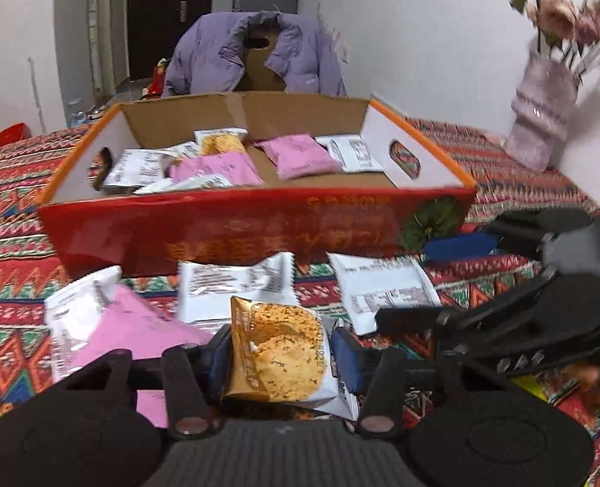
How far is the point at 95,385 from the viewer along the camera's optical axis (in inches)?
2.79

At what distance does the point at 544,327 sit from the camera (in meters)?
0.097

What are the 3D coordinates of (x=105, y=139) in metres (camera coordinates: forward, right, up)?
(0.265, -0.194, 0.108)

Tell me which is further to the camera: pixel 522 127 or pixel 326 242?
pixel 522 127

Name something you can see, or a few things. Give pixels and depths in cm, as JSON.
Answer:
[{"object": "red box", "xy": [221, 235], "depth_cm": 20.0}, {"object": "cookie packet", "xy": [284, 350], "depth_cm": 13.4}]

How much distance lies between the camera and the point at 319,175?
0.342 m

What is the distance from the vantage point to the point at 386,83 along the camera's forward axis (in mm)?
1236

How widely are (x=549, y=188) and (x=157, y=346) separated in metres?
0.640

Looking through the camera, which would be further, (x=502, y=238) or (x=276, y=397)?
(x=502, y=238)

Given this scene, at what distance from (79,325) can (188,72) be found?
1.058 meters

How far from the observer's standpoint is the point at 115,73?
3091 mm

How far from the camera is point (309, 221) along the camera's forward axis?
0.209 meters

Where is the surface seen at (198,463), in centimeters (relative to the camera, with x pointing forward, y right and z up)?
(4.5, -1.8, -3.9)

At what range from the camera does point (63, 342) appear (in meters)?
0.141

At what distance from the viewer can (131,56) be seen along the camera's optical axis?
339.3 cm

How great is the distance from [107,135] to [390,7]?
135.8 cm

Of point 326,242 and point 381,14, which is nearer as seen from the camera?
point 326,242

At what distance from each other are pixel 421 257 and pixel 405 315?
11.3cm
